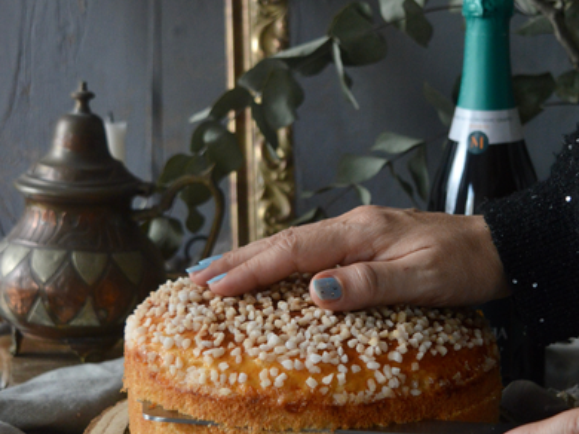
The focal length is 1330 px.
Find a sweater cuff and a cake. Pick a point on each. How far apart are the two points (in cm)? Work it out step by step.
Sweater cuff: pixel (547, 263), depth ≈ 87.1 cm
Cake: pixel (303, 396), depth ≈ 75.7 cm
Offset in the image plane ≈ 17.0 cm
Depth offset = 87.1 − 75.7 = 11.4 cm
Total distance = √(offset in the image plane² + depth offset²) = √(17.0² + 11.4²) = 20.5 cm
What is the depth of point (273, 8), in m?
1.284
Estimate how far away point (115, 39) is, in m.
1.285
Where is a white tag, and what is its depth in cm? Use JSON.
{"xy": [486, 127], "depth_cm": 104.0}
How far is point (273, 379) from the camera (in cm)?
75.8
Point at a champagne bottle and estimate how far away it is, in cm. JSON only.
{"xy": [489, 138], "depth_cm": 104.1}
